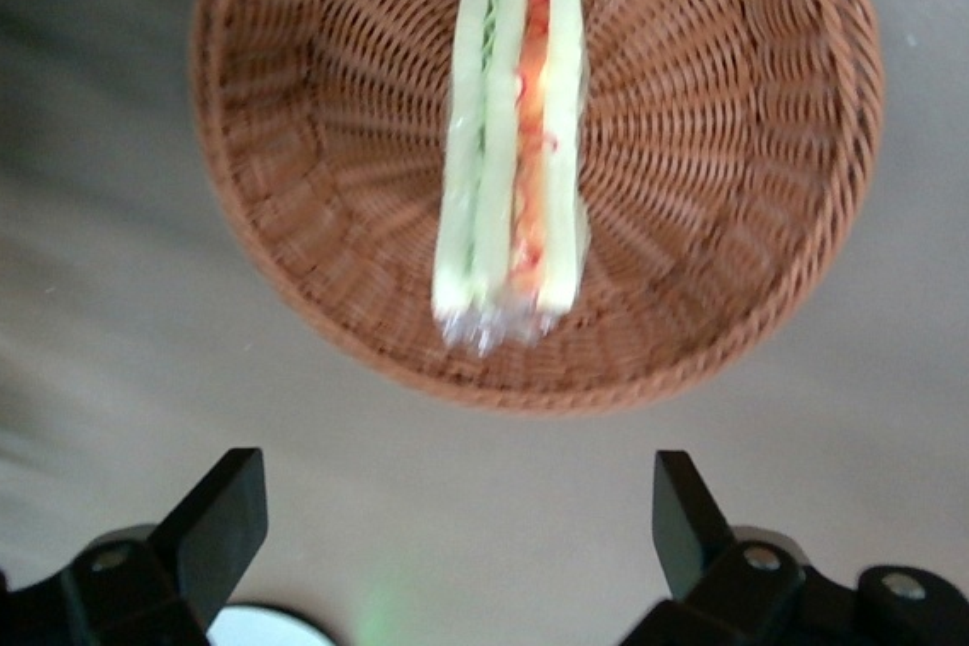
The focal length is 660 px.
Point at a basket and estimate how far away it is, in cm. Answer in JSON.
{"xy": [305, 33], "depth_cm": 31.0}
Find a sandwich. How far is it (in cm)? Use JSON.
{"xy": [513, 154], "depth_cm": 24.0}
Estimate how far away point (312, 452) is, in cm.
47.3
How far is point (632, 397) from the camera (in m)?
0.34
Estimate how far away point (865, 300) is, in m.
0.36
